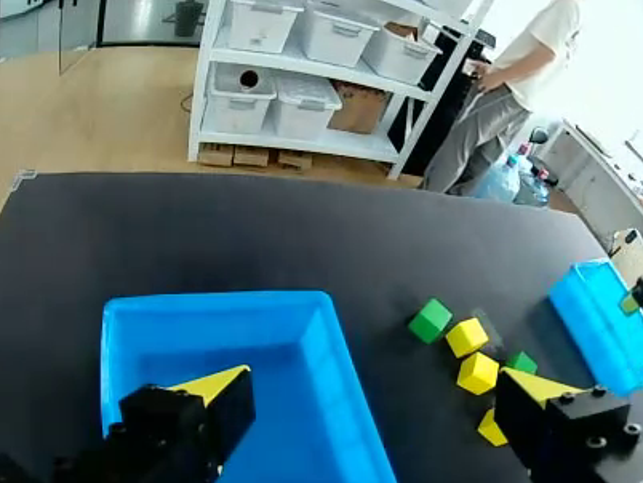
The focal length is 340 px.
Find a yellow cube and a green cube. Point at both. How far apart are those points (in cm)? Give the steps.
Yellow cube: pixel (477, 375), depth ≈ 30.8 cm
Green cube: pixel (431, 322), depth ≈ 33.4 cm
Difference across the image ≈ 6.8 cm
Depth difference = 33.4 - 30.8 = 2.6 cm
Total distance = √(difference across the image² + depth difference²) = √(6.8² + 2.6²) = 7.3 cm
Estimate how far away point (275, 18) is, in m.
1.036
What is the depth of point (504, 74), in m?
1.179
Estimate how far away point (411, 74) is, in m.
1.430
